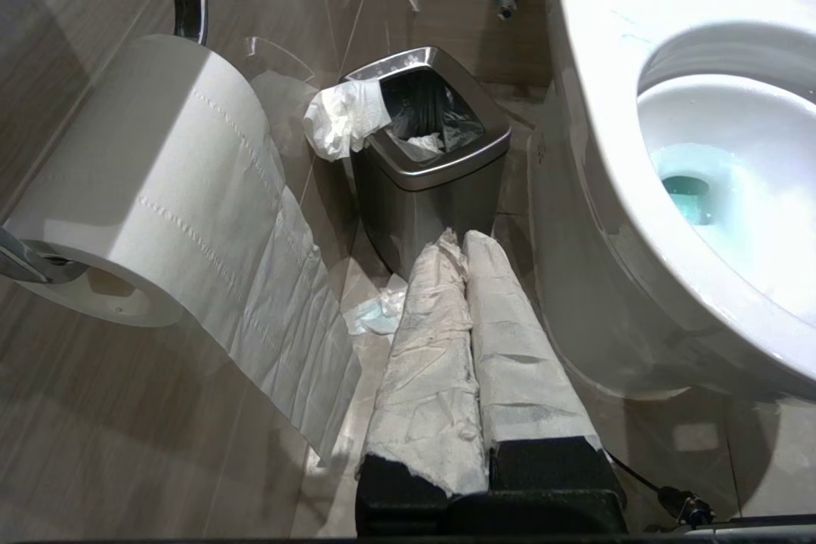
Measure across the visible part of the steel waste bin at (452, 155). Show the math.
Physical size ≈ 21.5 cm
Edges: (353, 171), (510, 146)
Size in pixels = sqrt((510 - 353)^2 + (171 - 146)^2) = 159 px
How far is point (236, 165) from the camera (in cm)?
20.1
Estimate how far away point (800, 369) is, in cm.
33.9
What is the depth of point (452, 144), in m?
0.74
